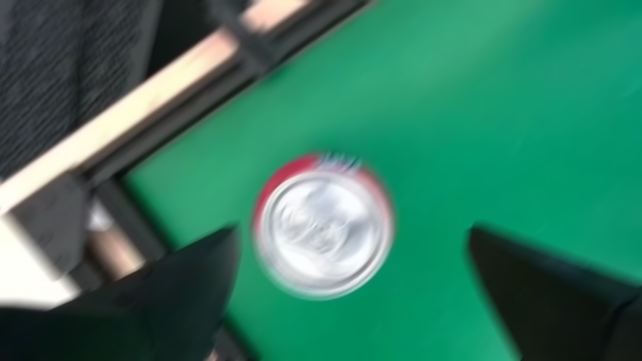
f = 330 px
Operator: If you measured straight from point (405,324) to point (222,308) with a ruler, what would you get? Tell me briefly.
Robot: Straight line: 19.8cm.
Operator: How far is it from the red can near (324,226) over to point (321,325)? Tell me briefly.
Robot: About 15.1cm.
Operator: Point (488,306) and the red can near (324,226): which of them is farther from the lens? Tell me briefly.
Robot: Point (488,306), I'd say.
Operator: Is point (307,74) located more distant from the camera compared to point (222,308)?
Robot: yes
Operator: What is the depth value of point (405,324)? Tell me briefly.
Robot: 25.2cm.
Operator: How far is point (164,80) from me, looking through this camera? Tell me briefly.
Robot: I'd estimate 23.5cm.
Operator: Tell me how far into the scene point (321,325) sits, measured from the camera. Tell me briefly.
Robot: Maybe 25.0cm.
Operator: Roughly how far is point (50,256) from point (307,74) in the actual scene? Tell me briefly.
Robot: approx 22.3cm
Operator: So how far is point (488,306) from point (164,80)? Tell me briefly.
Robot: Roughly 29.9cm in a straight line.
